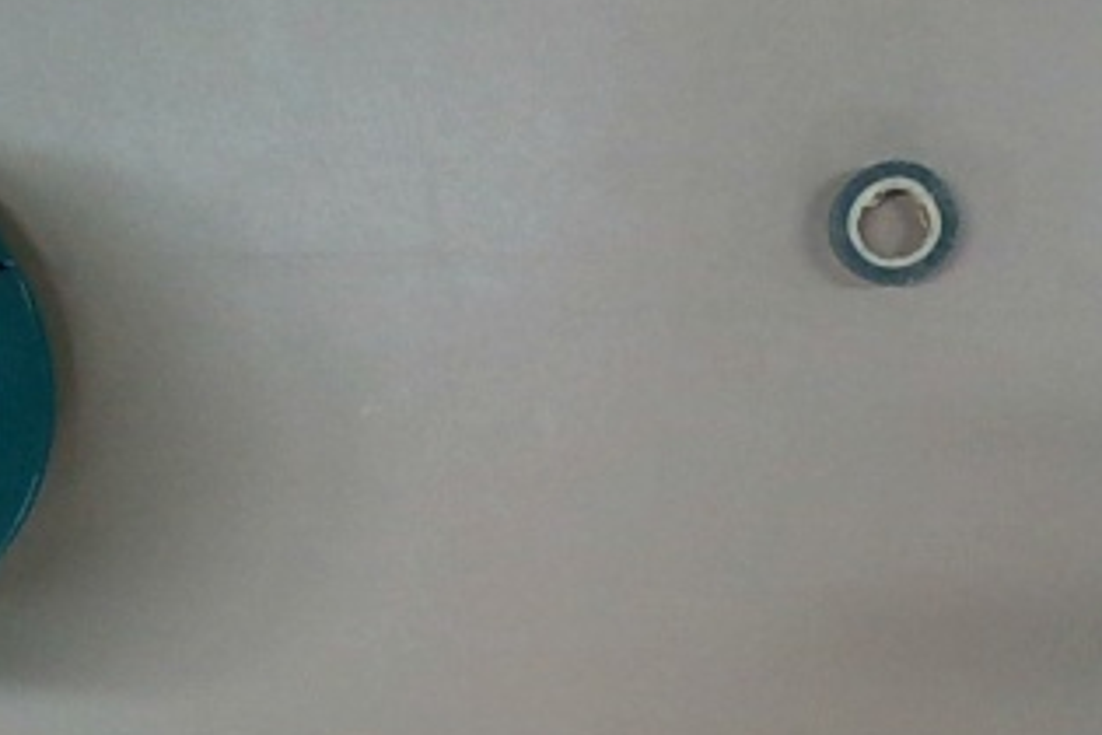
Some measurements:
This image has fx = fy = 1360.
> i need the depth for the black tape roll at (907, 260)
Close to 58.9 cm.
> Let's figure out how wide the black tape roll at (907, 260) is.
roughly 5.6 cm
